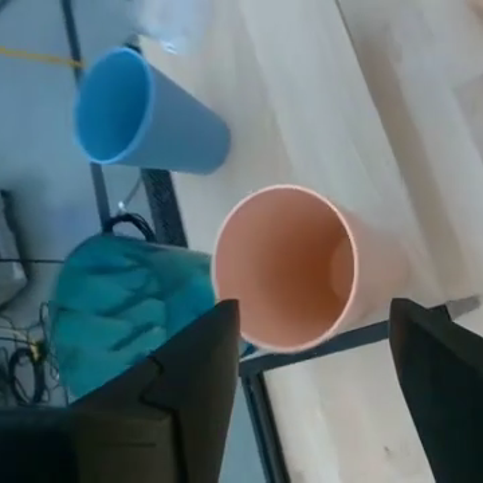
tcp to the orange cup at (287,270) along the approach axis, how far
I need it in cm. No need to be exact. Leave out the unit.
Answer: 14
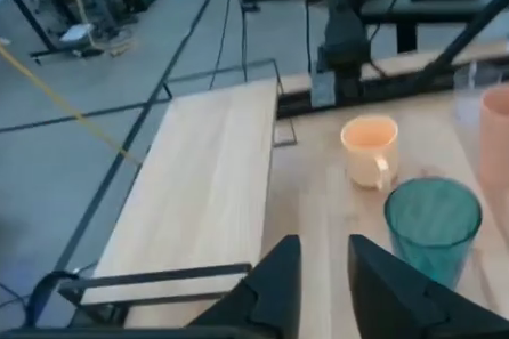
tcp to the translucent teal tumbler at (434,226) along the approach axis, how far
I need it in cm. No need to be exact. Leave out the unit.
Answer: 28
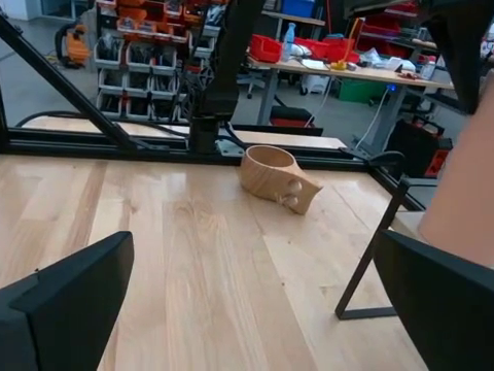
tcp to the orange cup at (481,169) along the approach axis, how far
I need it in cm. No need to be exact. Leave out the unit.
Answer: 12
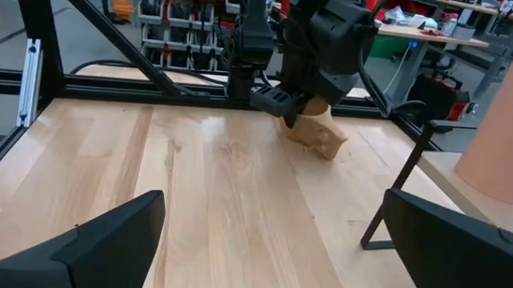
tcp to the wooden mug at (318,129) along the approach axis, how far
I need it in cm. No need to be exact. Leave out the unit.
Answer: 41
